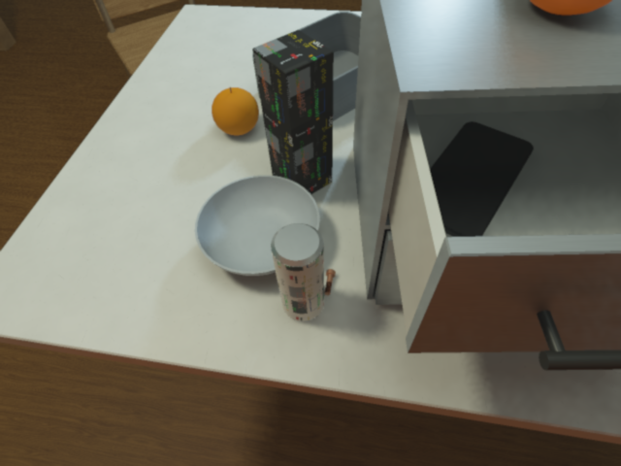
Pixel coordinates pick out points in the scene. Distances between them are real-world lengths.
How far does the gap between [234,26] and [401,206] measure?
806 mm

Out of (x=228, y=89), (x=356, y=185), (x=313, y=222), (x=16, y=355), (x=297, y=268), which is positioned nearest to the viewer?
(x=297, y=268)

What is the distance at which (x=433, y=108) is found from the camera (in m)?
0.473

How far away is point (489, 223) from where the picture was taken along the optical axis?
0.372 metres

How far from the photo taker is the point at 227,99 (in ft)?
2.142

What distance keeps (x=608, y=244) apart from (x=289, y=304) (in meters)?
0.322

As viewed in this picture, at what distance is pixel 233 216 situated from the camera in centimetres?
58.6

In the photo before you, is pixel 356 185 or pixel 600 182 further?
pixel 356 185

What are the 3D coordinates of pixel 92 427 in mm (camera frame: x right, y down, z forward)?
(-665, 594, 1231)

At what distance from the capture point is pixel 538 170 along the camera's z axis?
0.419 meters

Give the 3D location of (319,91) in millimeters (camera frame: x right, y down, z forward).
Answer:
(11, -171, 488)

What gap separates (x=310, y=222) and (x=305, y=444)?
89.1 centimetres

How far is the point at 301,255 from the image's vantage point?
0.392m

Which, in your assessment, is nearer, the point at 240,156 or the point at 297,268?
the point at 297,268

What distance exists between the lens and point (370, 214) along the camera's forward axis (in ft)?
1.496

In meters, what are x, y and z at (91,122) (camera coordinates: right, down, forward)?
(-1.157, -0.582, 2.132)

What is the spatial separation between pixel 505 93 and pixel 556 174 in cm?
19.1

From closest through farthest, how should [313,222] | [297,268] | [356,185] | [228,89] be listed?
1. [297,268]
2. [313,222]
3. [356,185]
4. [228,89]

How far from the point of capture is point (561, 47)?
0.296 m

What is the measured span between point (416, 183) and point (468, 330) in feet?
0.348

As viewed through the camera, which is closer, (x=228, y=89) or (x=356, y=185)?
(x=356, y=185)

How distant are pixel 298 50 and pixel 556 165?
308mm

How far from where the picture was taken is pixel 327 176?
0.613m
